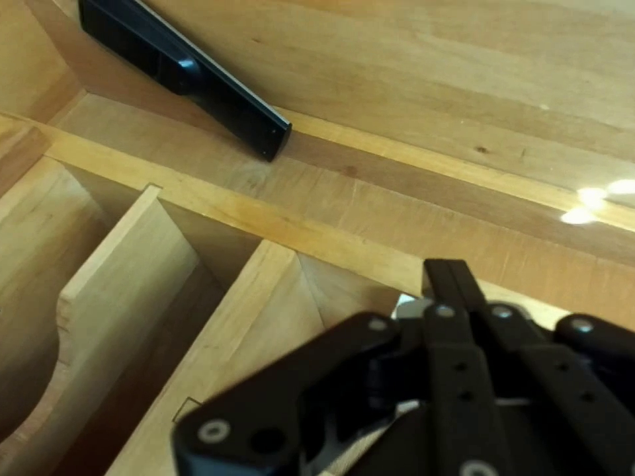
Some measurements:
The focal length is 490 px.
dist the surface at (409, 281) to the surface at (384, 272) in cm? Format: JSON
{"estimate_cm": 1.1}
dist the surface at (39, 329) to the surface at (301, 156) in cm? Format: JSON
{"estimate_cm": 23.6}
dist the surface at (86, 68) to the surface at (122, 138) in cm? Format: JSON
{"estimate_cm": 7.5}
